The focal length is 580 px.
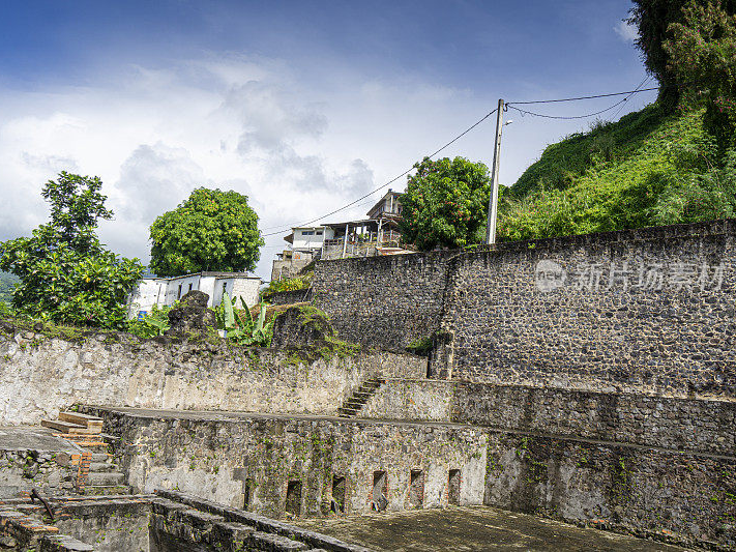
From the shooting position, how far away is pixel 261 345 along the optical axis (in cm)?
1932

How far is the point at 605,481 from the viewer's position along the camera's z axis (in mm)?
12097

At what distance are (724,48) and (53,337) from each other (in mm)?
19569

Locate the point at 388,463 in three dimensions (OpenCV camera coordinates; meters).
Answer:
(0.43, 3.90, 12.06)

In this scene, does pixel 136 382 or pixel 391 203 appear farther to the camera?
pixel 391 203

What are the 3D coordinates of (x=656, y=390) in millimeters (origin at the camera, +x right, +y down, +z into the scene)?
(6880, 2740, 13993)

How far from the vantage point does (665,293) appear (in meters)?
14.3

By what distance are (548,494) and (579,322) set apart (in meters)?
4.86

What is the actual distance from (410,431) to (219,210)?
1328 inches

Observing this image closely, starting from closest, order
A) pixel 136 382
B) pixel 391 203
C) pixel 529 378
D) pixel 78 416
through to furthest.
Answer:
1. pixel 78 416
2. pixel 136 382
3. pixel 529 378
4. pixel 391 203

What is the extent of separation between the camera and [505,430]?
1440 cm

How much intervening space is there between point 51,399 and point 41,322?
4.66ft

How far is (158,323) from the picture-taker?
62.5 ft

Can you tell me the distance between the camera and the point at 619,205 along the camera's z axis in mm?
19889

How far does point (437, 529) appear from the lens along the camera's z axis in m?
10.9

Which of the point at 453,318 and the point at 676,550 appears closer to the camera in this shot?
the point at 676,550

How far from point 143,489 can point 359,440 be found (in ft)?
14.6

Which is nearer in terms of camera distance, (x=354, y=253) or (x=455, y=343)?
(x=455, y=343)

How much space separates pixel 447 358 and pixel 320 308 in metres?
6.51

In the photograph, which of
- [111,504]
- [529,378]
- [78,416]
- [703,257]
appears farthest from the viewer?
[529,378]

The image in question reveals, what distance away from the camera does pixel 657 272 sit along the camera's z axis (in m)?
14.5

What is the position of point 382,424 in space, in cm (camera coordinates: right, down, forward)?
(30, 313, 1222)

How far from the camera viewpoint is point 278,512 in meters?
10.2
